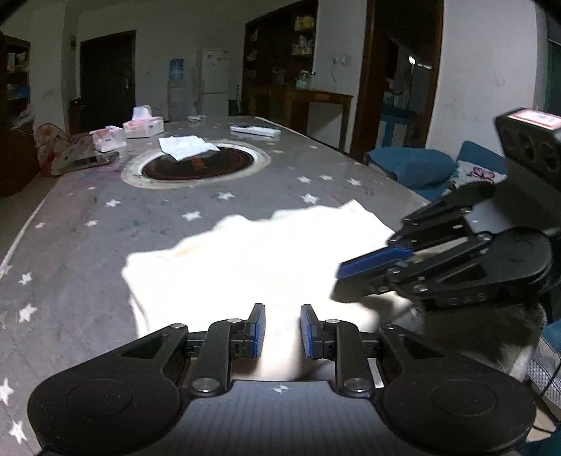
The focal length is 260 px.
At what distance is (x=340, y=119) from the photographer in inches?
97.77

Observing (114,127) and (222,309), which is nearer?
(222,309)

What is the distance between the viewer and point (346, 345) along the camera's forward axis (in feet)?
0.283

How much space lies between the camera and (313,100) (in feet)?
6.835

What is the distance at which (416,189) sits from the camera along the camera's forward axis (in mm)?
1270

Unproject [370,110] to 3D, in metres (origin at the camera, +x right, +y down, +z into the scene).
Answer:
(0.869, -1.346, 2.225)

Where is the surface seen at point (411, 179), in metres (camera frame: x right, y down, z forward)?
(0.676, -0.349, 1.210)

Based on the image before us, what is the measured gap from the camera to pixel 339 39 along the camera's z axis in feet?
6.720

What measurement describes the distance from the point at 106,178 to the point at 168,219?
256 millimetres

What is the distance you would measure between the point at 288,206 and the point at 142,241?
19.0 cm

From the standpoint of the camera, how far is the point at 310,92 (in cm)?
202.0

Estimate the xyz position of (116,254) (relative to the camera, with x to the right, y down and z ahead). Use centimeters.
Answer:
(-17.7, 0.8, 23.9)

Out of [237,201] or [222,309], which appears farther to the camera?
[237,201]

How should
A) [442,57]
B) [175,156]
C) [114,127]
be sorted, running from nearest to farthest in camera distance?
[175,156], [114,127], [442,57]

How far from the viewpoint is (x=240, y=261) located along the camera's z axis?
8.55 inches

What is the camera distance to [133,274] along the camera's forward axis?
187 mm

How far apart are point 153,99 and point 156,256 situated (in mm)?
4815

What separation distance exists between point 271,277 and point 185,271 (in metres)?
0.070

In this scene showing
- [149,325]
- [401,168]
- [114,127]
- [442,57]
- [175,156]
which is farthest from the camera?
[442,57]

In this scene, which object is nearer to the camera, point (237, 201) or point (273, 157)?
point (237, 201)

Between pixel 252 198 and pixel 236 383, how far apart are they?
315mm

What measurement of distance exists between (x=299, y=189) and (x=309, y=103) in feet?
9.640

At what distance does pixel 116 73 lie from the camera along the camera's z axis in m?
3.013
